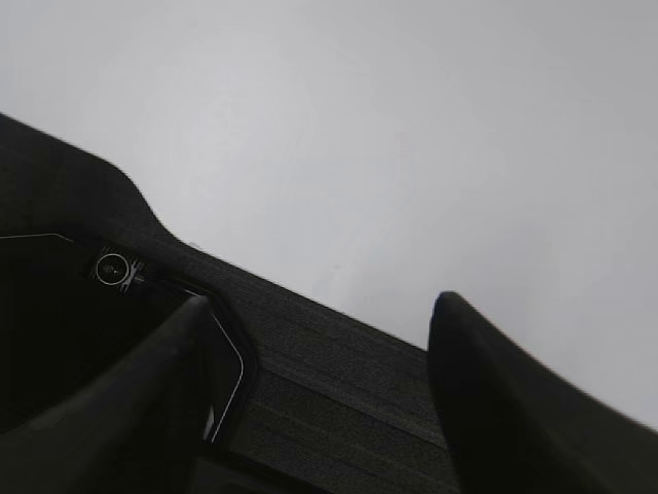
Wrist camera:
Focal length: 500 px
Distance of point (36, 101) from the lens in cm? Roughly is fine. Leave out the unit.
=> 28
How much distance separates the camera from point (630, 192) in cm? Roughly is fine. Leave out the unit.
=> 30
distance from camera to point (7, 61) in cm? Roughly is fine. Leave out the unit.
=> 28
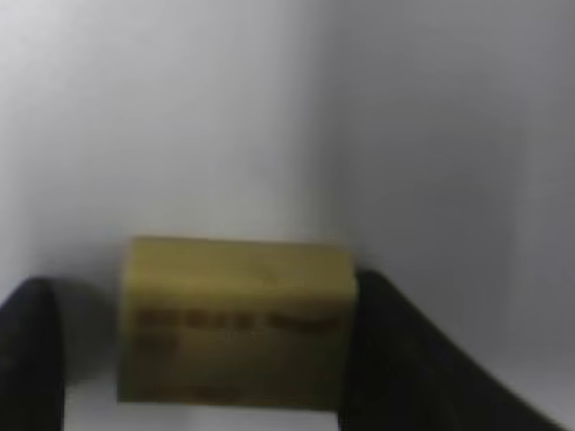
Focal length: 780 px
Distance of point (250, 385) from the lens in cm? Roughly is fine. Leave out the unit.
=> 11
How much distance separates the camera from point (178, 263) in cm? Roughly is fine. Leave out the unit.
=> 11
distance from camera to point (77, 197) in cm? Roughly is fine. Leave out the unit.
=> 11
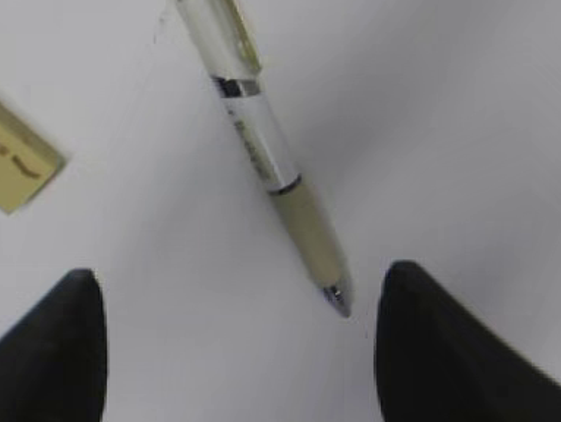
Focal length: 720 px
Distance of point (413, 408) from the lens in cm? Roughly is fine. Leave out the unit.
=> 11
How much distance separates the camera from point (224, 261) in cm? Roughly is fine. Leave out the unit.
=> 24
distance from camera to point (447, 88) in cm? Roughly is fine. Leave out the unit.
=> 22
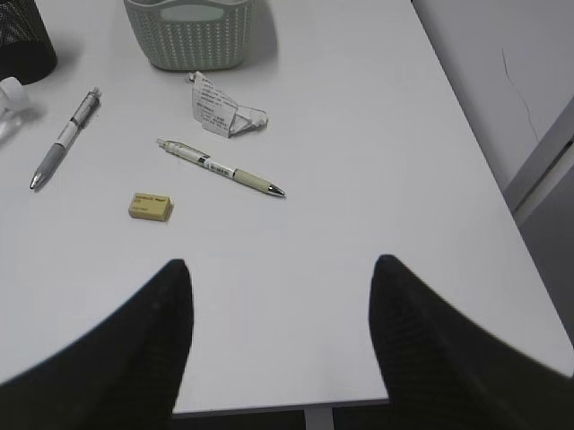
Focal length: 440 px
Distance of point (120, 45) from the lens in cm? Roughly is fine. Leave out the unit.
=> 56
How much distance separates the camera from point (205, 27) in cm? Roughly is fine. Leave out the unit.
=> 48
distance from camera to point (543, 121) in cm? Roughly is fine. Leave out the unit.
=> 44
